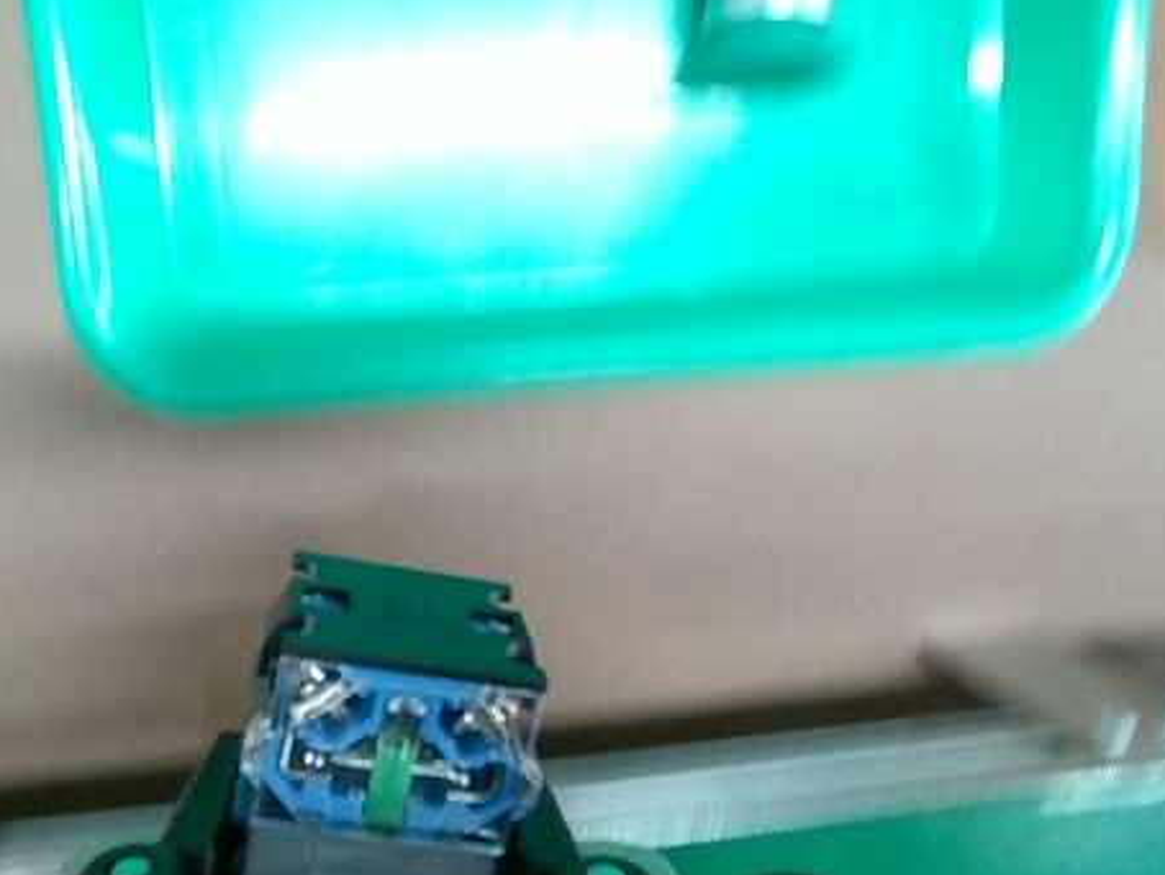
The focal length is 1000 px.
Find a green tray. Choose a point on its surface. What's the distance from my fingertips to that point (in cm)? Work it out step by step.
Where the fingertips would meet: pixel (384, 796), depth: about 16.4 cm
Green tray: pixel (378, 142), depth: about 24.3 cm
Ahead = object depth - fingertip depth = 24.3 - 16.4 = 7.9 cm
Right of the fingertips: about -0.7 cm
Down from the fingertips: about -13.1 cm
Distance = sqrt(ahead^2 + right^2 + down^2) = sqrt(7.9^2 + (-0.7)^2 + (-13.1)^2) = 15.3 cm
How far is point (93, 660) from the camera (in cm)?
26.1
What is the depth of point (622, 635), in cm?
27.1
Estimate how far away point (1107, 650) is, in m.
0.27
